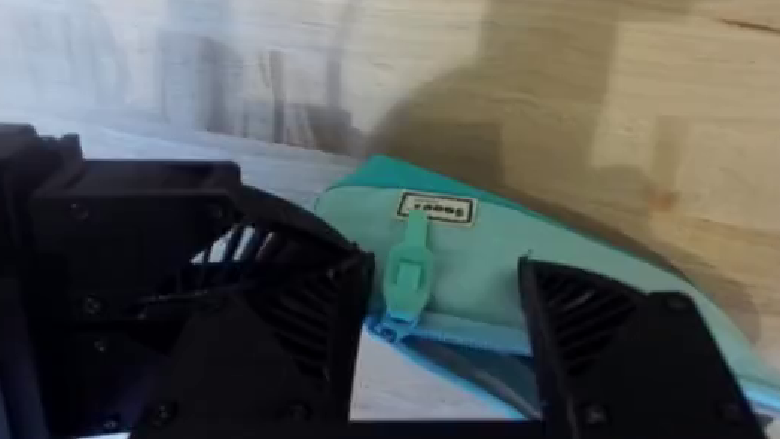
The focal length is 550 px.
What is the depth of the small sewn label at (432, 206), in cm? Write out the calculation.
Actual size: about 3.3 cm
Edge pixels: (399, 202), (474, 212)
Size in pixels = sqrt((474 - 399)^2 + (212 - 202)^2) = 76 px
Depth = focal length * actual size / size in pixels = 550 * 3.3 / 76 = 23.9 cm
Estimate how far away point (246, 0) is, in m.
0.256
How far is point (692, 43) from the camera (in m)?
0.243
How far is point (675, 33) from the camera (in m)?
0.243
